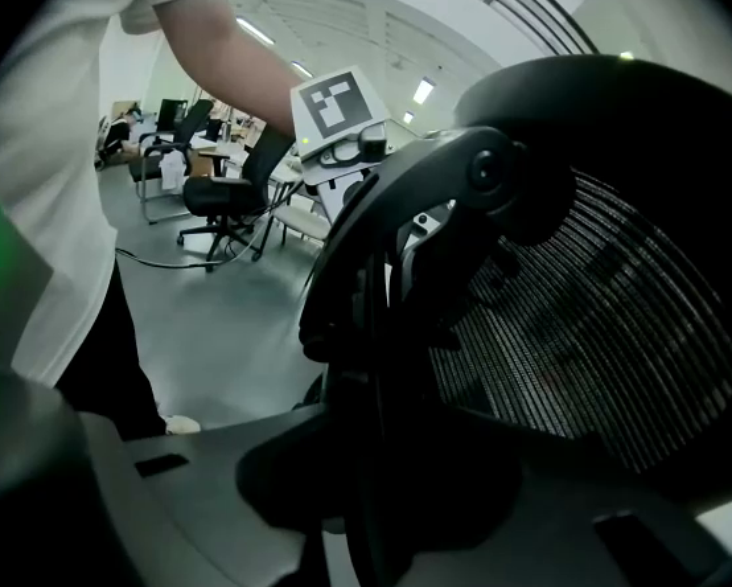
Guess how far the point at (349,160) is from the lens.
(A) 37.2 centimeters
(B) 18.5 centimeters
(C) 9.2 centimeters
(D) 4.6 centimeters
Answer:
(B) 18.5 centimeters
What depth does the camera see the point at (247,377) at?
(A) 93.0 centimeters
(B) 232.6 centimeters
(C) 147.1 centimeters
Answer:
(A) 93.0 centimeters
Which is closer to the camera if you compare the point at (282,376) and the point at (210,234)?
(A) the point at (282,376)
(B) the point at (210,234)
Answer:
(A) the point at (282,376)
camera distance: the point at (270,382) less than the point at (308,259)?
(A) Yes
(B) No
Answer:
(A) Yes
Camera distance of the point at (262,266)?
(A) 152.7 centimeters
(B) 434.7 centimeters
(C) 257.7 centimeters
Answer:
(A) 152.7 centimeters
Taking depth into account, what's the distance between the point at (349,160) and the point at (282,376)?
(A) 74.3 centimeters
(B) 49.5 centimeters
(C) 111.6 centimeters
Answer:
(C) 111.6 centimeters
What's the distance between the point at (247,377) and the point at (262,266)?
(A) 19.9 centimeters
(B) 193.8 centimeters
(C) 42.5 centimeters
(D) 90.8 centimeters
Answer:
(D) 90.8 centimeters
